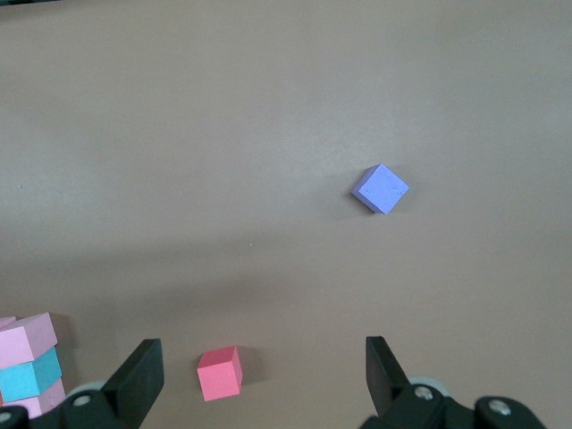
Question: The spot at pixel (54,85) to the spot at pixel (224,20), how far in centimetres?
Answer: 31.5 centimeters.

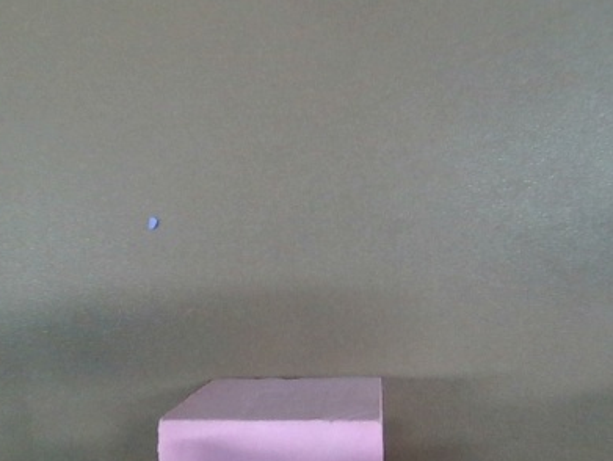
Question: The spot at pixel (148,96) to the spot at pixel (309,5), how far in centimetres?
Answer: 7.1 centimeters.

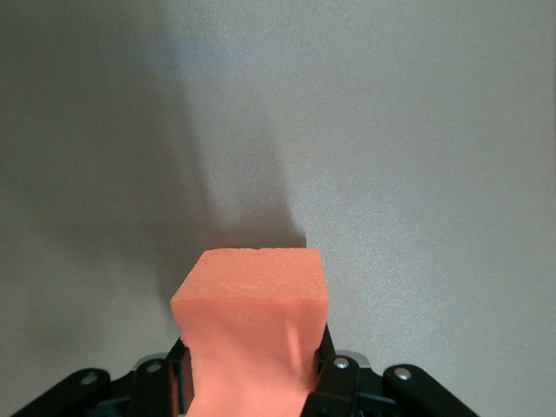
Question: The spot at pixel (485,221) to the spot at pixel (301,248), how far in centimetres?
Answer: 11.1 centimeters.

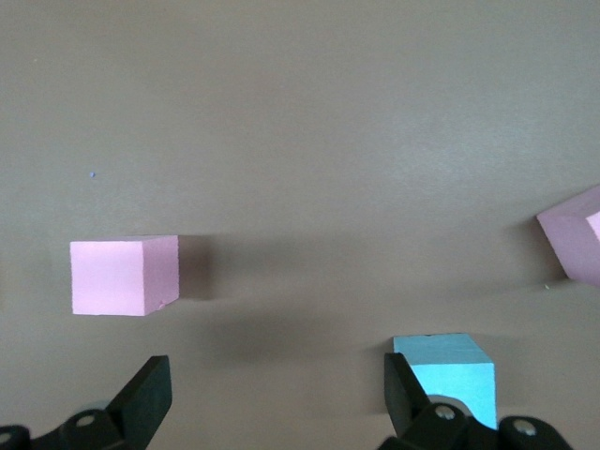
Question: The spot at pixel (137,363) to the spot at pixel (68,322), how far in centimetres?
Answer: 8.1 centimeters.

